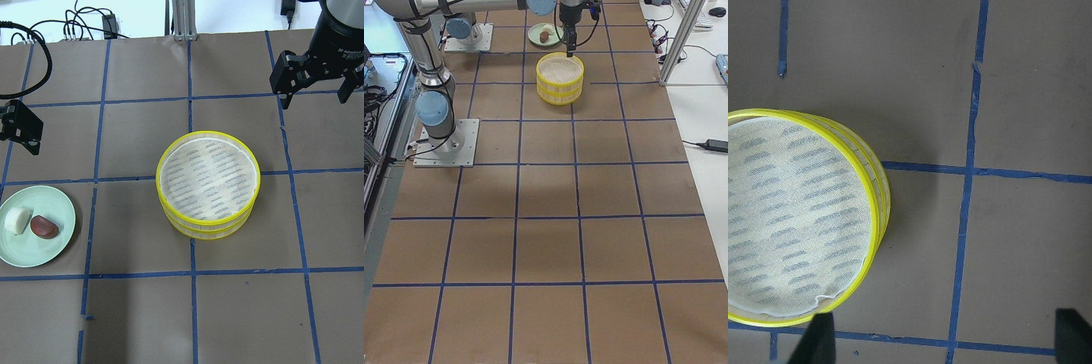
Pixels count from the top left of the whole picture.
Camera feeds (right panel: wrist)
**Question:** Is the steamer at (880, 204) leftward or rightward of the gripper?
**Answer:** left

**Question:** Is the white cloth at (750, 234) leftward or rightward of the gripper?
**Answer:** left

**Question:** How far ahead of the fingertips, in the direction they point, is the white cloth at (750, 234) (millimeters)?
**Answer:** about 232 mm

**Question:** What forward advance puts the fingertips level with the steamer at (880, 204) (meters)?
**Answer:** about 0.224 m

